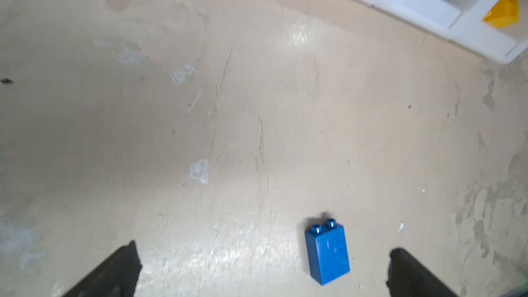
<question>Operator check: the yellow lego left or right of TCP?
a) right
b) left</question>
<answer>a) right</answer>
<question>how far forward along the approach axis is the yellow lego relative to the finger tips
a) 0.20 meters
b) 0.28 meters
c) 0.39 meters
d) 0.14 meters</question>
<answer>b) 0.28 meters</answer>
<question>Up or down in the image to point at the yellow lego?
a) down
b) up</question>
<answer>b) up</answer>
